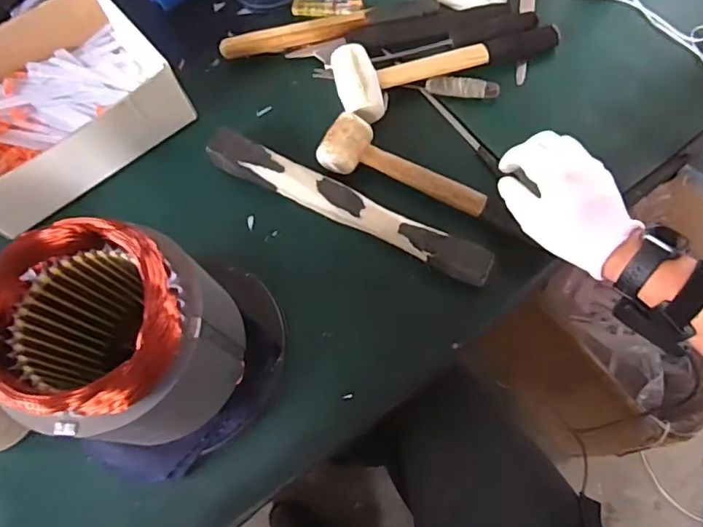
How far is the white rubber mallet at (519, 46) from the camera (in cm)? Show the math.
Opposite edges: (331, 62), (559, 42)
Physical span ≈ 25.5 cm
Span in pixels = √((559 - 331)² + (62 - 42)²) = 229 px
Focal length ≈ 530 px
Distance = focal length · physical span / span in pixels = 530 · 25.5 / 229 = 59.0 cm
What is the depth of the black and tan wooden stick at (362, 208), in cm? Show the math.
Opposite edges: (208, 142), (490, 273)
Physical span ≈ 31.9 cm
Span in pixels = √((490 - 208)² + (273 - 142)²) = 311 px
Distance = focal length · physical span / span in pixels = 530 · 31.9 / 311 = 54.4 cm
